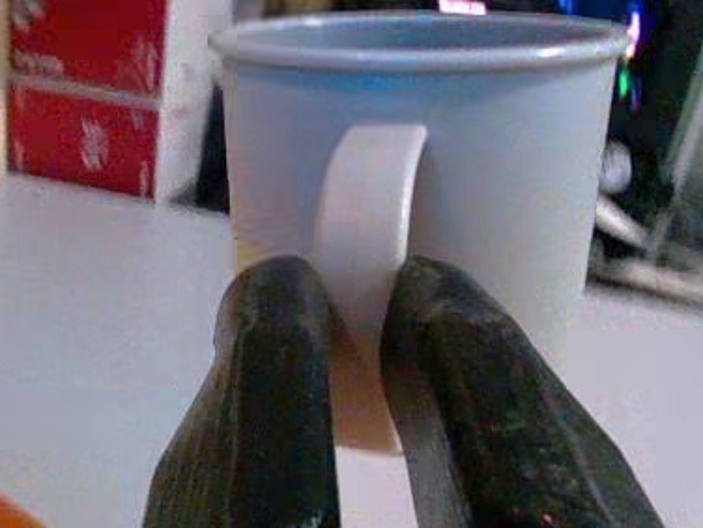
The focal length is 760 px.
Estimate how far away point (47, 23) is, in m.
0.685
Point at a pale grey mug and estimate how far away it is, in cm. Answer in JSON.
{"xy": [410, 165], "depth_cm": 10.3}
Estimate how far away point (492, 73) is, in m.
0.111
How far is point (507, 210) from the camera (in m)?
0.121
